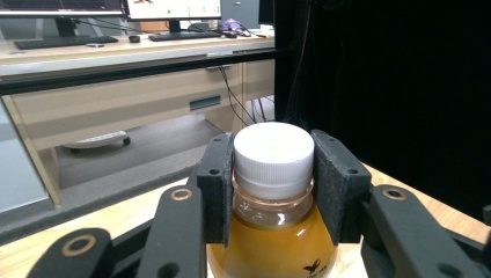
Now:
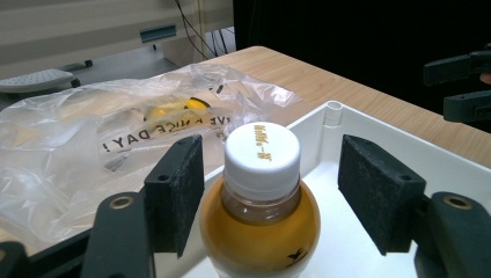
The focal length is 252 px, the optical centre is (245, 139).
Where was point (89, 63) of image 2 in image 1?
hidden
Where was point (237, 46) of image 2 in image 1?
[276, 114]
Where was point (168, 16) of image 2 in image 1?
[215, 88]
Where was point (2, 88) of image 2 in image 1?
[69, 145]
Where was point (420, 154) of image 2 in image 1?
out of view
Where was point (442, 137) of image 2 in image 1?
out of view
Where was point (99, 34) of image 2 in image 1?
[155, 104]
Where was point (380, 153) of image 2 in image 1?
on the gripper
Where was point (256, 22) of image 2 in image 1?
[295, 95]
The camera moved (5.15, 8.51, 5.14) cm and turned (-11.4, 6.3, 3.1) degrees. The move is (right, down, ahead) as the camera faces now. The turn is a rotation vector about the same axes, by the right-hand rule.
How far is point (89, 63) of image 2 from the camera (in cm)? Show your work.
Same point in image 1: hidden, so can't triangulate
Depth by eye ≈ 188.7 cm
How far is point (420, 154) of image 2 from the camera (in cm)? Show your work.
Same point in image 1: out of view, so can't triangulate
Depth by eye ≈ 24.3 cm
